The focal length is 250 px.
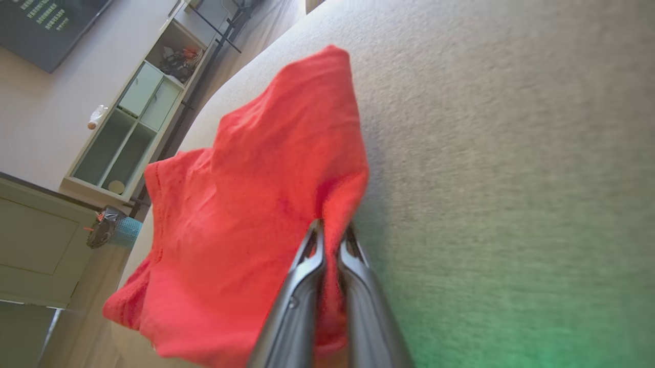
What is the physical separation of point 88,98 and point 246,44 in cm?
125.6

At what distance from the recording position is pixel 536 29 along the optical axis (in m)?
0.111

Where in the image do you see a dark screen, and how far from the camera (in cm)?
(51,21), 162.3 cm

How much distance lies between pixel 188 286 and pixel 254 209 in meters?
0.066

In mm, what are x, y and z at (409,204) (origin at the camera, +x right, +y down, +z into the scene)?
(38, 10, 118)

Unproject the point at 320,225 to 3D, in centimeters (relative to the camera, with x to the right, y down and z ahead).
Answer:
(-0.3, 1.6, 9.4)

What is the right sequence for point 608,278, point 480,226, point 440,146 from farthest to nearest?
point 440,146 → point 480,226 → point 608,278

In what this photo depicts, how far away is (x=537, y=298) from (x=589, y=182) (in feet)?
0.137

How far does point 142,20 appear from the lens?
210.8 cm

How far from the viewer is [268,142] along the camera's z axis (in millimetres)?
114

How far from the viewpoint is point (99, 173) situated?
183.2 centimetres

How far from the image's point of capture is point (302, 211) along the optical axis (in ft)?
0.361

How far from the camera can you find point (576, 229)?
78 millimetres

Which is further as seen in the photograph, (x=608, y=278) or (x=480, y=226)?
(x=480, y=226)

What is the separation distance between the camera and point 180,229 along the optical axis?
164 mm

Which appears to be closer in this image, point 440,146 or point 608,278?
point 608,278

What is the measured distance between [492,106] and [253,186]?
11.3 centimetres

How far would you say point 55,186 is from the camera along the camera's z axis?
65.82 inches
